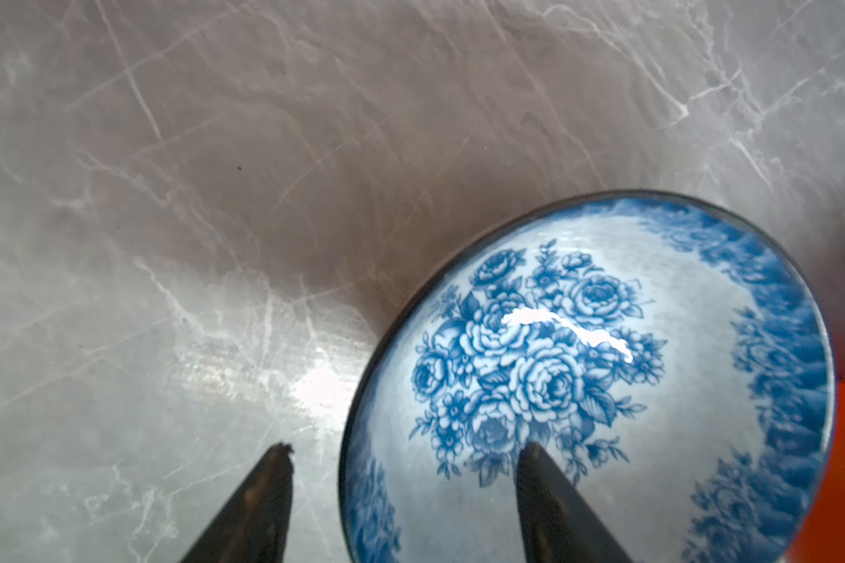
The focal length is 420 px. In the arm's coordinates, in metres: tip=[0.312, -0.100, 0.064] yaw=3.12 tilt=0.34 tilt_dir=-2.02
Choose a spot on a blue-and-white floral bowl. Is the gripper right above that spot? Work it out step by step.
Blue-and-white floral bowl: at (601, 380)
Going straight down, the gripper lands at: (396, 409)
Gap right in the image ~ 0.071 m
Gap up in the image ~ -0.006 m (as if seen from straight overhead; perspective puts the point's pixel above the landing spot)
Image right, in the arm's axes = (cos(yaw), sin(yaw)) = (cos(3.12), sin(3.12)) = (-1.000, 0.022)
Image up, in the arm's axes = (-sin(yaw), cos(yaw)) = (-0.022, -1.000)
Move = gap right * image right + gap up * image up = 0.071 * (-1.000, 0.022) + (-0.006) * (-0.022, -1.000) = (-0.071, 0.008) m
New position = tip + move = (0.312, -0.100) + (-0.071, 0.008) = (0.241, -0.092) m
Length of the move = sqrt((-0.071)**2 + 0.008**2) = 0.071 m
Lined up (within 0.02 m)? 0.071 >= 0.02, so no
